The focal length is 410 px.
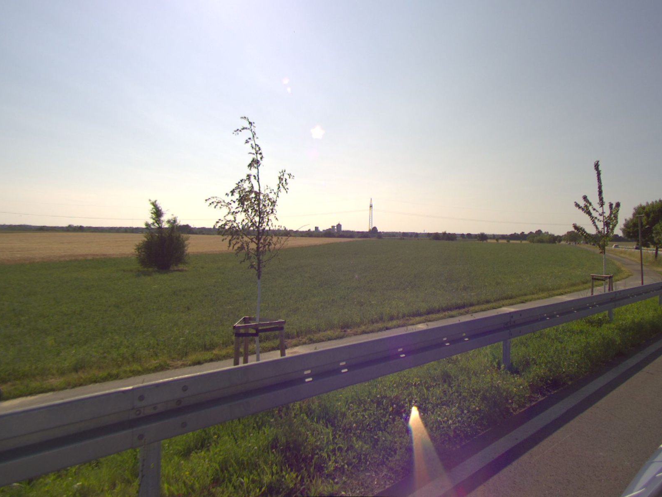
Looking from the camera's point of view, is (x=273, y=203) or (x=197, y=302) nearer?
(x=273, y=203)

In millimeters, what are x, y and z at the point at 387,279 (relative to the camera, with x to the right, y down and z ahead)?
(4588, 2404, 33080)

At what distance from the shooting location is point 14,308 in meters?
18.5

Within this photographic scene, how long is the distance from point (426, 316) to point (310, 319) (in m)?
6.14

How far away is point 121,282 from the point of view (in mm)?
29093

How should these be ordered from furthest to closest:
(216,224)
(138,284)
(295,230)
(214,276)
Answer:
1. (214,276)
2. (138,284)
3. (295,230)
4. (216,224)

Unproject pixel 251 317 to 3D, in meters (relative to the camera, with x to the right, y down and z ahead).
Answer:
(-3.39, 2.80, 17.67)

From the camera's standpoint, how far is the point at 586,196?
14.9 meters

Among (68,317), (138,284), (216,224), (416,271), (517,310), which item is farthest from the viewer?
(416,271)

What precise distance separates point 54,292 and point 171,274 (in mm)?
10735

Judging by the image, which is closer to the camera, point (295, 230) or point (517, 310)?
point (295, 230)

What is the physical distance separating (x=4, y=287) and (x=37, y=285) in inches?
63.8

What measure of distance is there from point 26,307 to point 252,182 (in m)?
18.2

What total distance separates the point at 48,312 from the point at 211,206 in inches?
630

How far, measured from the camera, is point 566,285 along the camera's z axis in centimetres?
3201

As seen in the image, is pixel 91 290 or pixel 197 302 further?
pixel 91 290

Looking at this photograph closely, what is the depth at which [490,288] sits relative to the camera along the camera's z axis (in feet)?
92.6

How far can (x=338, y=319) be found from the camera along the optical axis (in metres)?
17.7

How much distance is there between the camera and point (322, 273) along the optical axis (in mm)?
36052

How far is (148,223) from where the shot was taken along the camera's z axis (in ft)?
131

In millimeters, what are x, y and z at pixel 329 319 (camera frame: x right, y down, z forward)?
(-66, 2900, 17602)

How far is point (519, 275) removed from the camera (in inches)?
1469

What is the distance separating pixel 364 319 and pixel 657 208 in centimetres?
6435
